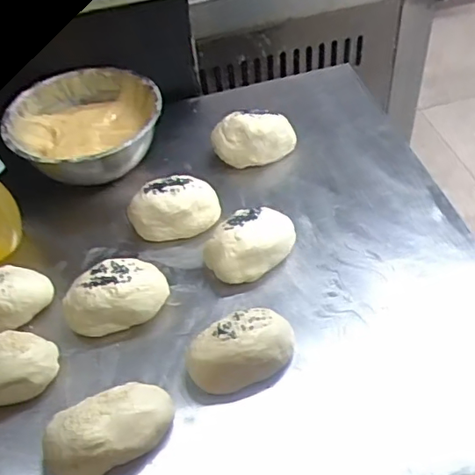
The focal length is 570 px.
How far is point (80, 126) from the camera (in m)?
0.616
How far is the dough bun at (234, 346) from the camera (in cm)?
46.9
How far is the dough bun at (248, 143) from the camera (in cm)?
62.9
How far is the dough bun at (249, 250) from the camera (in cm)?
53.8
